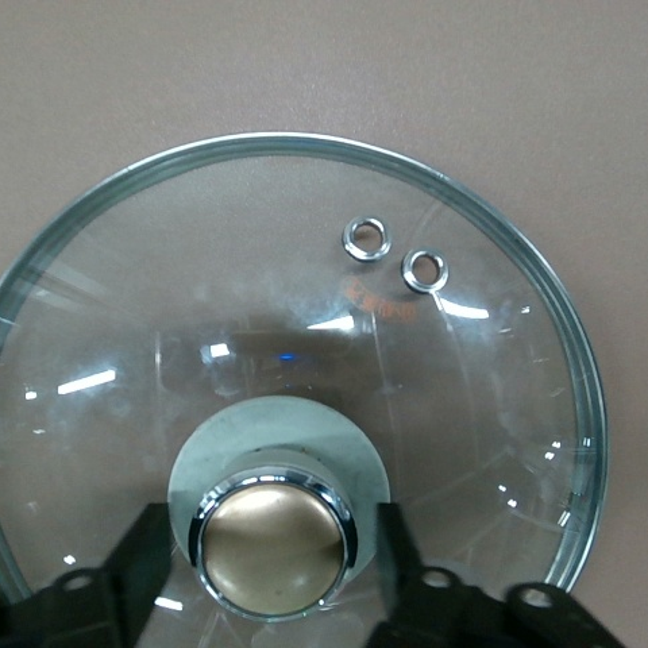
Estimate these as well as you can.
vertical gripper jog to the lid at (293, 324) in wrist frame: 6.1 cm up
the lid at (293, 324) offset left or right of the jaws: 0.6 cm right
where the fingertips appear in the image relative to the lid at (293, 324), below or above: below
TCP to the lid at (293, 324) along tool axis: 4.3 cm
